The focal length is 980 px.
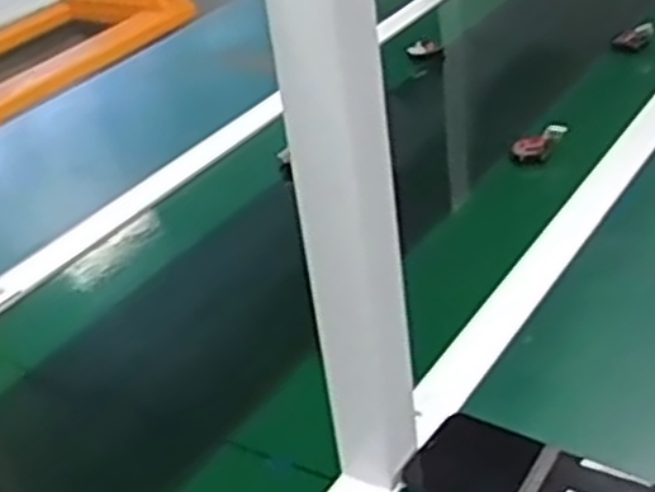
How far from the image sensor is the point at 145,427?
2.593ft

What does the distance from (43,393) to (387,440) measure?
340 millimetres

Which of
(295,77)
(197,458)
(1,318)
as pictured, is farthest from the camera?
(1,318)

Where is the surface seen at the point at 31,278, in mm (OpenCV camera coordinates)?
(-263, 29, 879)

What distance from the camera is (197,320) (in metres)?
0.749

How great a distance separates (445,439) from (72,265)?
389 mm

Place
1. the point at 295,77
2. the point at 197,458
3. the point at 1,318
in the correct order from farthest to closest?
the point at 1,318, the point at 197,458, the point at 295,77

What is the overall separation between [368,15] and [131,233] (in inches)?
16.19

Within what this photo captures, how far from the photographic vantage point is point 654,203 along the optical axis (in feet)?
2.831

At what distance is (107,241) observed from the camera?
0.851 m

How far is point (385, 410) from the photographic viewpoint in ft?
1.970

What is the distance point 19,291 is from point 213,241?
0.251 metres

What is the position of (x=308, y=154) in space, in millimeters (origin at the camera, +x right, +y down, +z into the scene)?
(-10, -48, 522)

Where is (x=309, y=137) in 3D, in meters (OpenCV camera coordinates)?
(-0.009, -0.056, 0.516)

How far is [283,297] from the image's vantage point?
27.93 inches

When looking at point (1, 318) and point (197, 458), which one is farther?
point (1, 318)

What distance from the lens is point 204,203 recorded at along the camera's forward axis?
0.779m

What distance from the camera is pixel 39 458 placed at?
0.845 metres

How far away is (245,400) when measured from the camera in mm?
754

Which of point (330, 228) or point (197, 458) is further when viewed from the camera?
point (197, 458)

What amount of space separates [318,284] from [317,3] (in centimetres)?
16.5

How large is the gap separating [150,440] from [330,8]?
44.2cm
